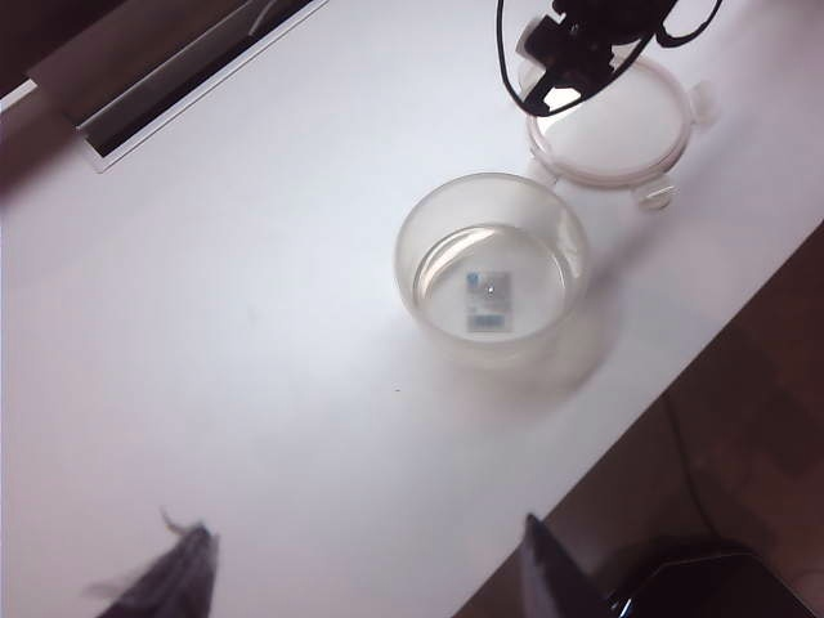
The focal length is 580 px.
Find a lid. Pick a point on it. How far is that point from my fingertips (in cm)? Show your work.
Where the fingertips would meet: at (365, 544), depth ≈ 9.5 cm
Lid: at (625, 135), depth ≈ 57.4 cm
Ahead = object depth - fingertip depth = 57.4 - 9.5 = 47.9 cm
Right of the fingertips ≈ 20.7 cm
Down from the fingertips ≈ -20.9 cm
Total distance = sqrt(ahead^2 + right^2 + down^2) = sqrt(47.9^2 + 20.7^2 + (-20.9)^2) = 56.2 cm
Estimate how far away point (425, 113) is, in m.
0.606
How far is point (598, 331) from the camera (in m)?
0.507
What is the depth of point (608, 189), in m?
0.556
